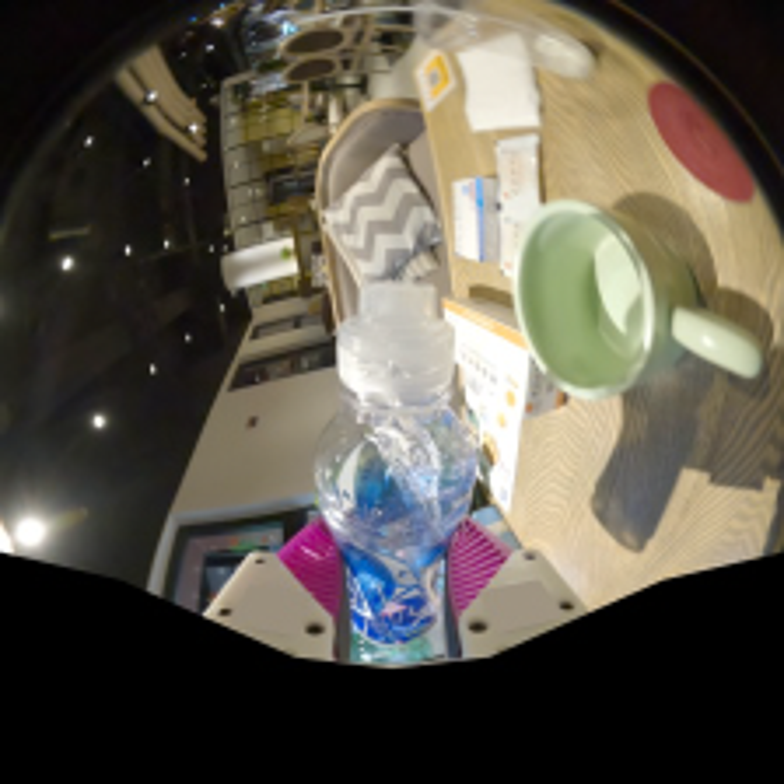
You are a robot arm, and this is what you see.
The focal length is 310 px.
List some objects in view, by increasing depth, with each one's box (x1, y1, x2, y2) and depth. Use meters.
- light green mug: [514, 200, 763, 399], 0.168 m
- blue and white box: [452, 178, 500, 262], 0.267 m
- chevron pattern pillow: [322, 144, 441, 284], 0.932 m
- beige armchair: [315, 98, 452, 322], 0.957 m

